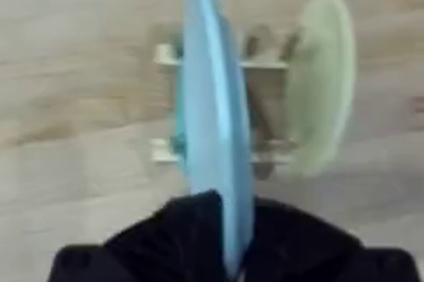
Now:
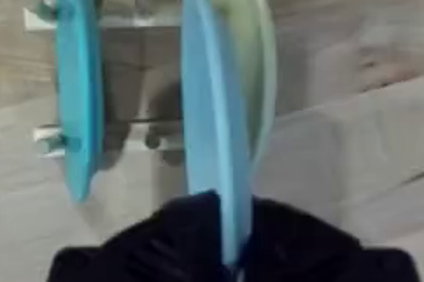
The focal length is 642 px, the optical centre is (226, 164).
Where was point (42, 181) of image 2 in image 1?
[155, 185]
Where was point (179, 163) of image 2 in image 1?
[261, 176]
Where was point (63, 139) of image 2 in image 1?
[179, 146]
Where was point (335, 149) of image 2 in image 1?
[394, 176]
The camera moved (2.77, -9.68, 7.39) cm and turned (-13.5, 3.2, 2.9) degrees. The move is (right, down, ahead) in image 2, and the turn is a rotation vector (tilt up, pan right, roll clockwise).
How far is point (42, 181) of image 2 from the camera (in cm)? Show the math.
In image 1: (155, 185)
Lens distortion: small
With the camera's turn undone = (155, 185) rotated by (13.5, -3.2, -2.9) degrees = (114, 36)
Shift in y = 36 − 181 = -145 px
Pixels from centre = 36 − 164 = -128 px
Depth = (focal length × move down − pixels from centre × move ahead) ÷ shift = (642 × (-9.68) − (-128) × 7.39) ÷ (-145) = (-6214.56 − (-945.92)) ÷ (-145) = -5268.64 ÷ (-145) = 36.3 cm
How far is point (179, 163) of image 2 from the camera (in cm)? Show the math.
In image 1: (261, 176)
Lens distortion: small
With the camera's turn undone = (261, 176) rotated by (13.5, -3.2, -2.9) degrees = (222, 22)
Shift in y = 22 − 163 = -141 px
Pixels from centre = 22 − 164 = -142 px
Depth = (focal length × move down − pixels from centre × move ahead) ÷ shift = (642 × (-9.68) − (-142) × 7.39) ÷ (-141) = (-6214.56 − (-1049.38)) ÷ (-141) = -5165.18 ÷ (-141) = 36.6 cm
